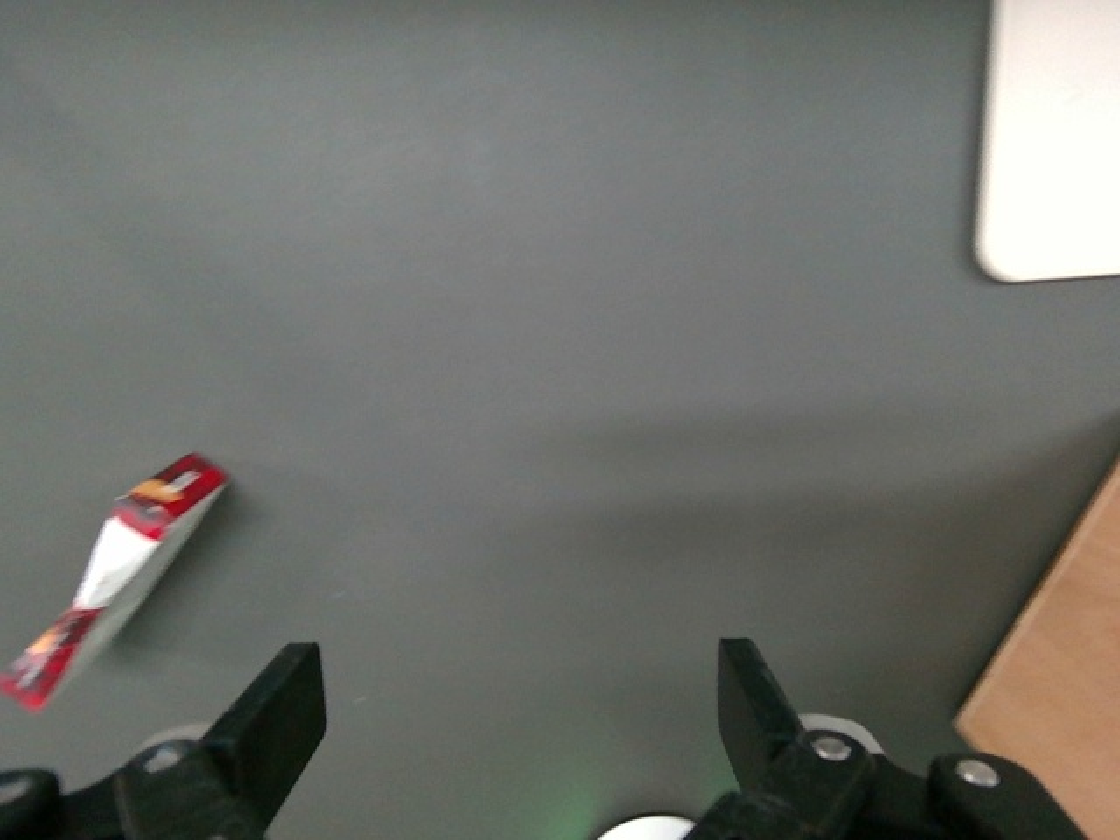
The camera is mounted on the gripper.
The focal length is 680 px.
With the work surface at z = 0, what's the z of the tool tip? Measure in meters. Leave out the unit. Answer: 0.424
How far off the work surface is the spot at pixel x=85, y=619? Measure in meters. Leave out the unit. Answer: 0.109
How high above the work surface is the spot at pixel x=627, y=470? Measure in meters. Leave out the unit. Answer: 0.000
